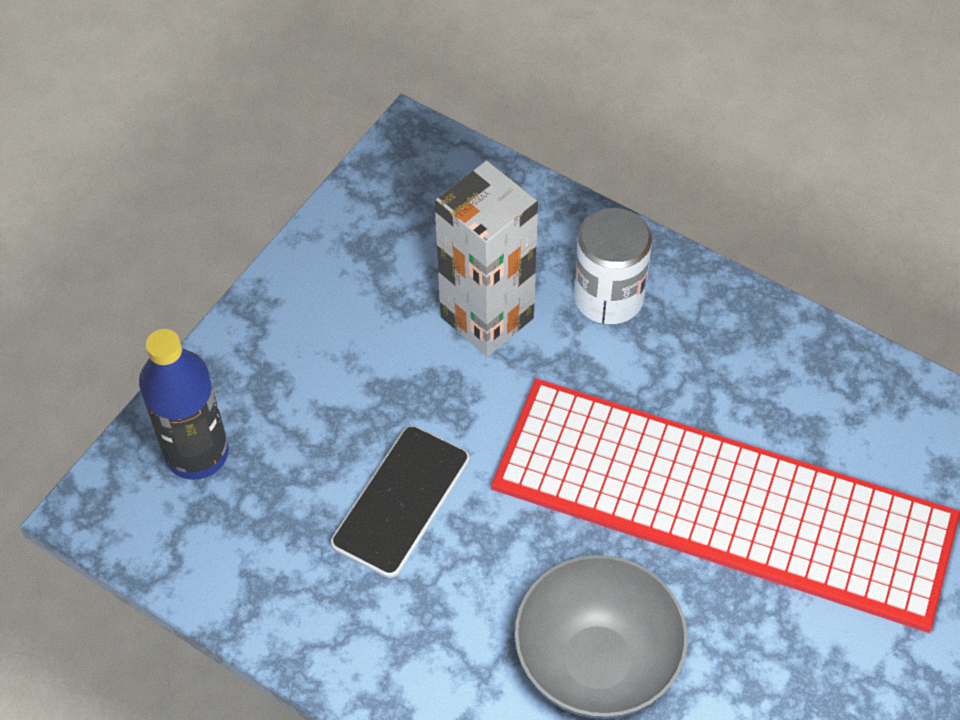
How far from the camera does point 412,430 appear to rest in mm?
1685

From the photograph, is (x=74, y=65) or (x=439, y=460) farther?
(x=74, y=65)

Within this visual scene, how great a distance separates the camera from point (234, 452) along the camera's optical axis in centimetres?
168.3

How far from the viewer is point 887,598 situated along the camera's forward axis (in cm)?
157.9

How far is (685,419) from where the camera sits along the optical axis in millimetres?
1698

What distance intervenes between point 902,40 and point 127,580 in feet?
5.699

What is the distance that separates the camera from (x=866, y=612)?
1.584 m

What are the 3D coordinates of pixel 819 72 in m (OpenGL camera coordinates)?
(0.554, 0.469, -2.761)

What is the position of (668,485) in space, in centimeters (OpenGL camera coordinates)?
(18.3, -12.2, -164.0)

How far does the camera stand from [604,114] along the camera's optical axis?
8.919ft

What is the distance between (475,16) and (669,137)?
1.327ft

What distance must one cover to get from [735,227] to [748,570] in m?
1.085

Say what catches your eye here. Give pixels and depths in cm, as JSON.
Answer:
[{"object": "box", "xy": [486, 257], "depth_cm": 158.7}, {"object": "phone", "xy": [400, 501], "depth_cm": 164.3}]

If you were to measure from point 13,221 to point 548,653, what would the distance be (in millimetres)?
1402

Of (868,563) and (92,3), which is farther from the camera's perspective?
(92,3)

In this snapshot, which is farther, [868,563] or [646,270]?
[646,270]

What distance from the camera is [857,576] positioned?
5.221 feet

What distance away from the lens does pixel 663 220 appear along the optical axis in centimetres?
260.6
